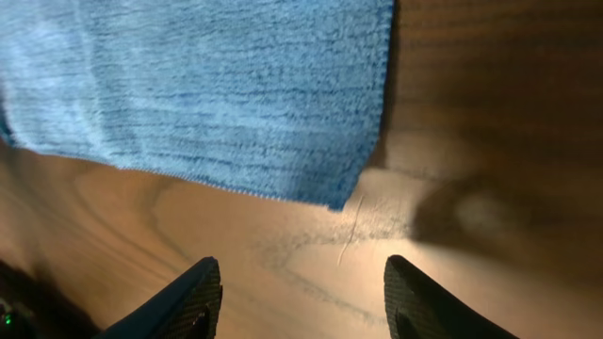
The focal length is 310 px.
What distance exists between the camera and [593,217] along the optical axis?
2.98 inches

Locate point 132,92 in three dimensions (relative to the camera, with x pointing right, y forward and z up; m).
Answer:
(-0.084, 0.154, 0.038)

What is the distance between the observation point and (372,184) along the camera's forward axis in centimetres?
10.3

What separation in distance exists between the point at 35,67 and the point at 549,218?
275 mm

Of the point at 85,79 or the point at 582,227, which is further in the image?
the point at 85,79

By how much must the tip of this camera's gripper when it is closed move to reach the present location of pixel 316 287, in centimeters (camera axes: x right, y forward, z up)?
(0.8, 3.6, -1.6)

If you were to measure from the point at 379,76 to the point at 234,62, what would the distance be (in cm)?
5.5

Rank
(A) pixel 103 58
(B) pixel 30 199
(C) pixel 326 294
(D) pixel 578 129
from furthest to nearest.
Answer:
(B) pixel 30 199, (A) pixel 103 58, (C) pixel 326 294, (D) pixel 578 129

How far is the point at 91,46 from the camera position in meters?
0.156

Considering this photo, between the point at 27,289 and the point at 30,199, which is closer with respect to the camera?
the point at 30,199

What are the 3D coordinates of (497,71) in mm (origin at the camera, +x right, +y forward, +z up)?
(50, 77, 25)

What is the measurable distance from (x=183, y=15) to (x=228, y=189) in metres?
0.074

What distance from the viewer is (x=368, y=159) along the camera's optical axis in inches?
3.98

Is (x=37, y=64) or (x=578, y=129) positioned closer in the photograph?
(x=578, y=129)

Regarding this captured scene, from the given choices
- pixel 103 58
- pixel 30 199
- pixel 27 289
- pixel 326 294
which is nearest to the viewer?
pixel 326 294

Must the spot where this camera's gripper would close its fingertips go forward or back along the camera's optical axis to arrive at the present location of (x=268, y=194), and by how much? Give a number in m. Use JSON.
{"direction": "forward", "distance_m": 0.028}

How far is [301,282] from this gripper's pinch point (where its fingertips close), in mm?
42

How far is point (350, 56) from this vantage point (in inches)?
3.64

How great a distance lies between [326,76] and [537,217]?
72 mm

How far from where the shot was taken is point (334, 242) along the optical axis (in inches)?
4.67

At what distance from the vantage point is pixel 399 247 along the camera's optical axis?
0.345ft

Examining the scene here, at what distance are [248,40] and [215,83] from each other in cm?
2.3

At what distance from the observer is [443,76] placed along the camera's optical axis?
0.083 metres

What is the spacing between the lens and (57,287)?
0.331 metres

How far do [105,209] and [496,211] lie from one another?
0.229m

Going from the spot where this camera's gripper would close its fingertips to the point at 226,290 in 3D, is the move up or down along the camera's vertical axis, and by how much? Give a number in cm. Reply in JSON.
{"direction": "down", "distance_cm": 3.2}

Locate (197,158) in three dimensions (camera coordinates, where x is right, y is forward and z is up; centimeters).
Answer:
(-4.6, 13.9, 0.4)
